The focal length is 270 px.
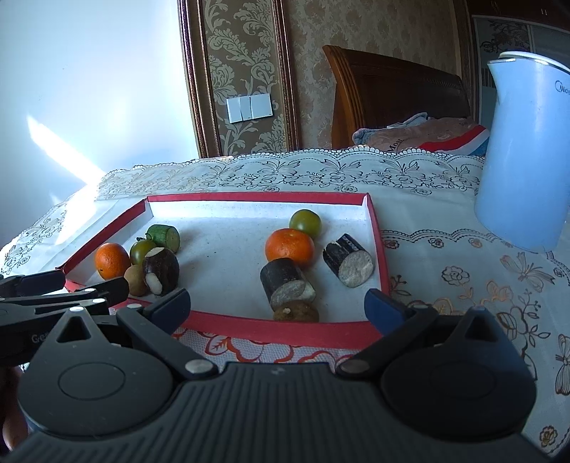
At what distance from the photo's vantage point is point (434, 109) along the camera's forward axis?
1.440 m

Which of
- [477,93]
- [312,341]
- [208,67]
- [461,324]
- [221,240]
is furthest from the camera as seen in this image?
[477,93]

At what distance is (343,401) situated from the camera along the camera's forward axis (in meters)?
0.044

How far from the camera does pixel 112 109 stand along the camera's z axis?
0.692m

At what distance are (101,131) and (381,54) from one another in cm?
143.1

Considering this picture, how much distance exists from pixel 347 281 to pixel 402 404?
17.3 cm

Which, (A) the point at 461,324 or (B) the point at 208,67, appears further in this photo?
(B) the point at 208,67

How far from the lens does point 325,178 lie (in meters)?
0.442

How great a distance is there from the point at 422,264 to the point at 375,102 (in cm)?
112.4

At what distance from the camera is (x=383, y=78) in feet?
3.705

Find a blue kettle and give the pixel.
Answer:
[524, 156]

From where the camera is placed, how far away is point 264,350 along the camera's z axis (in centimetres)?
17.2

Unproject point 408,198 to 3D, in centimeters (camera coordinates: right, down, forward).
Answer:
(18.4, -3.8, 34.3)

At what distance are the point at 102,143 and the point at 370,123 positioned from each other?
3.608ft

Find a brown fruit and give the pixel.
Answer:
(296,312)

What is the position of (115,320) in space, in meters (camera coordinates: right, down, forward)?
(-0.056, 0.033, 0.075)

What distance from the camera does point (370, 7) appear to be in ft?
3.361

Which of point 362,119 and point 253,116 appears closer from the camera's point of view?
point 253,116

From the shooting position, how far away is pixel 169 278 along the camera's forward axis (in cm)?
22.1
